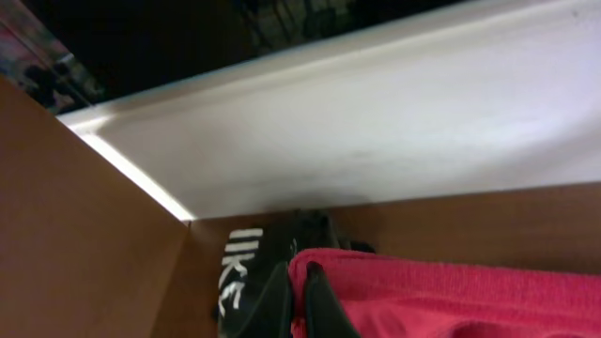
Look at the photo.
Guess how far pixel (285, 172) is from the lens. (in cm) 65.8 centimeters
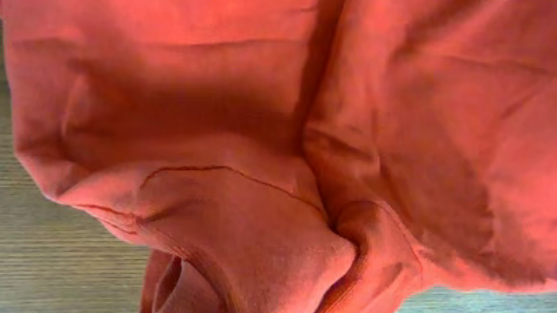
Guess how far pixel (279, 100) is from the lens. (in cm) 22.6 centimeters
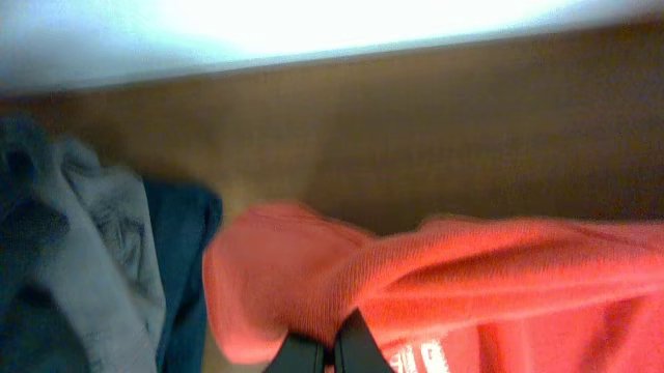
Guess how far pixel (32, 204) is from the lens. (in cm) 19.9 centimeters
